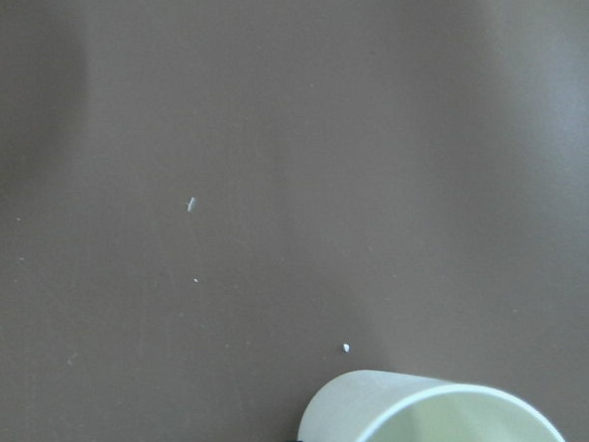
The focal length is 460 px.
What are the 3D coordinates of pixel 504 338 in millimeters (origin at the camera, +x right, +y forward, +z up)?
(93, 206, -52)

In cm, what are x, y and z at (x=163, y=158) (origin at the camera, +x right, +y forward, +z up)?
(-6.4, 22.5, 3.1)

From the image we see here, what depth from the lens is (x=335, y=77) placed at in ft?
0.75

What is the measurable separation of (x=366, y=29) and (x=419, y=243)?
0.11 m

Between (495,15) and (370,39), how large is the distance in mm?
63

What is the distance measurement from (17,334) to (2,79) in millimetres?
129

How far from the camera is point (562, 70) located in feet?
0.74

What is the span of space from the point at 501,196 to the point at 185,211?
14.8 cm

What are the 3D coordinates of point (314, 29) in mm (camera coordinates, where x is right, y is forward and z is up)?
(10, 232, 96)

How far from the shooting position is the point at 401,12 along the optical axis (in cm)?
23.2

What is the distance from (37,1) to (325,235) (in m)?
0.20

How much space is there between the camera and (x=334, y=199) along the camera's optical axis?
219mm

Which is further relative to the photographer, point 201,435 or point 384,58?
point 384,58

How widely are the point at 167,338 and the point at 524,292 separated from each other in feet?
0.54

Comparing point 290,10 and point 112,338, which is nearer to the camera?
point 112,338

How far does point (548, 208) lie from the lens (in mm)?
214

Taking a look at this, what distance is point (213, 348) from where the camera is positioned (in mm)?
210

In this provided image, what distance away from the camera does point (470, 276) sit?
211 millimetres

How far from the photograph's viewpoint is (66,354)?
212 millimetres

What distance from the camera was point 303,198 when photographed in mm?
219
